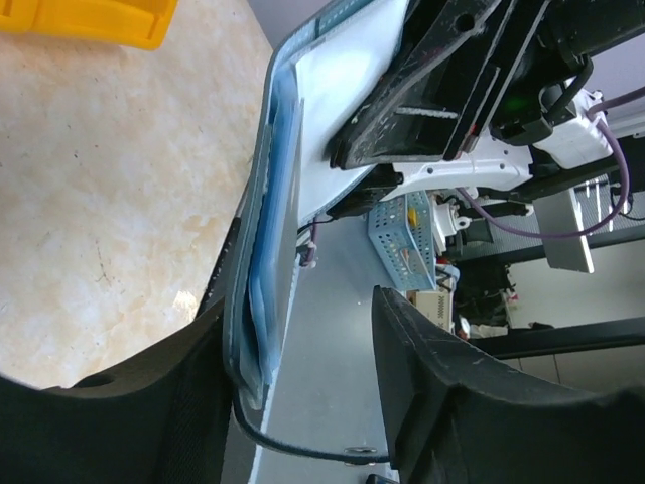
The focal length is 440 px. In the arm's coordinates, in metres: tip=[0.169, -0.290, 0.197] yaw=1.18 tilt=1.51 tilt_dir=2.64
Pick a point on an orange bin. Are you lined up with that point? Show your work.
Orange bin: at (128, 22)
Where the gripper would land if lowered straight down: (2, 372)
Error right in the image: about -0.027 m (measured parallel to the ground, though from here the point appears right of the landing spot)
Error up in the image: about 0.242 m
Image right, in the arm's axes = (cos(yaw), sin(yaw)) = (cos(1.18), sin(1.18)) = (0.381, 0.925)
Image up, in the arm's axes = (-sin(yaw), cos(yaw)) = (-0.925, 0.381)
Move = error right * image right + error up * image up = -0.027 * (0.381, 0.925) + 0.242 * (-0.925, 0.381) = (-0.234, 0.067) m
Target = tip + move = (0.169, -0.290) + (-0.234, 0.067) = (-0.065, -0.223) m
Distance to move = sqrt((-0.234)^2 + 0.067^2) = 0.243 m
Lined up (within 0.02 m)? 0.243 >= 0.02, so no
